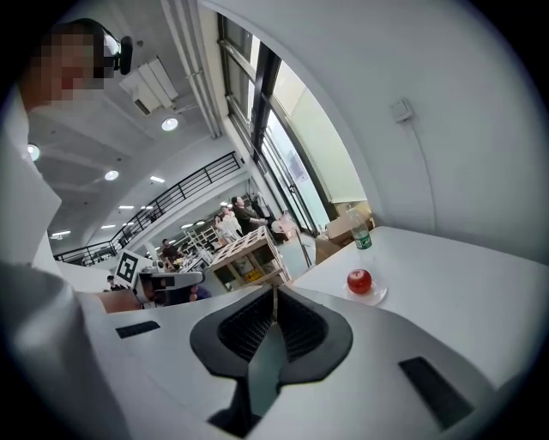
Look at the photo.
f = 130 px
depth order the apple vs point (296, 263) - farther ... point (296, 263)
